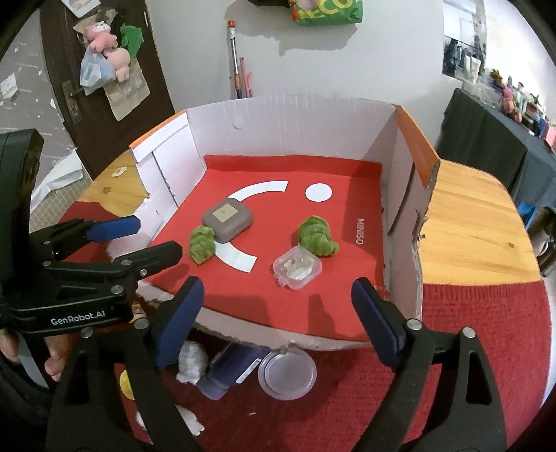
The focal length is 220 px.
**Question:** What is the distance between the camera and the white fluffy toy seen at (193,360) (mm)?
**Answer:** approx. 126 millimeters

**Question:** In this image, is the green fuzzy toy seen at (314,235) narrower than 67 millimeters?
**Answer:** yep

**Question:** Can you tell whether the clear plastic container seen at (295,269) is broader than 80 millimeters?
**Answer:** nope

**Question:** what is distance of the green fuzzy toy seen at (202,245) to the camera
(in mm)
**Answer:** approx. 192 millimeters

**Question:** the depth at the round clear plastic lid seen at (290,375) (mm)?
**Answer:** approx. 124 millimeters

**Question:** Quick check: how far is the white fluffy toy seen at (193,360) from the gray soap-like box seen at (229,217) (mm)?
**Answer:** approx. 143 millimeters

